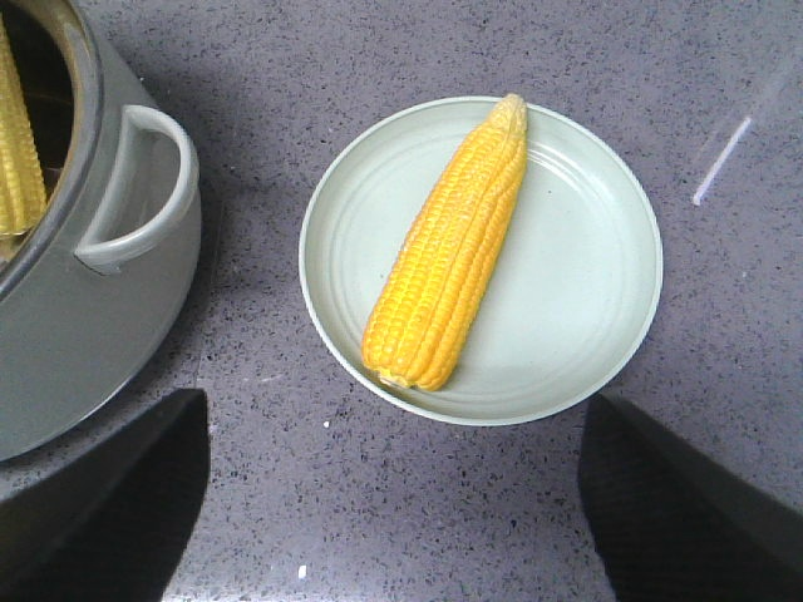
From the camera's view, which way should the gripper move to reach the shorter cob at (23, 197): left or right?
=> left
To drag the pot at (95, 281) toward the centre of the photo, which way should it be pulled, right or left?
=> right
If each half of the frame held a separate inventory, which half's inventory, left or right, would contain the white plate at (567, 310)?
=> right
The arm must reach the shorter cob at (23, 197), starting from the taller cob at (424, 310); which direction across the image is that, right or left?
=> left
